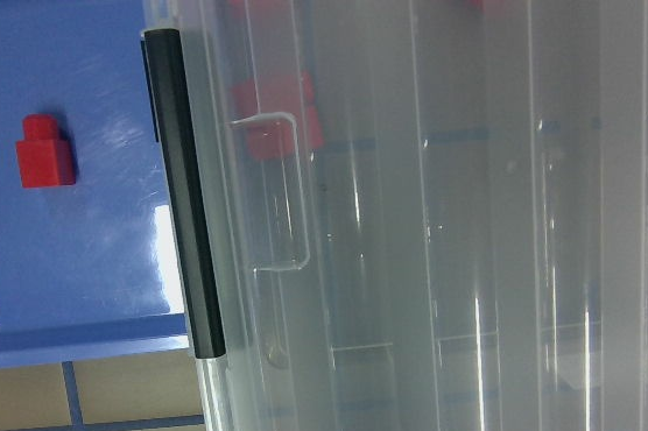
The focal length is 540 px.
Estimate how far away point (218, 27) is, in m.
0.28
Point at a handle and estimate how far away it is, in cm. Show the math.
Pixel: (184, 199)
Edge pixels: (159, 30), (206, 358)
Size in pixels = sqrt((206 - 159)**2 + (358 - 30)**2) = 331 px
Physical size ~ 17.4 cm
Depth = focal length * physical size / size in pixels = 540 * 17.4 / 331 = 28.4 cm
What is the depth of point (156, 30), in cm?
27.1
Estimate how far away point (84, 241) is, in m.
0.47
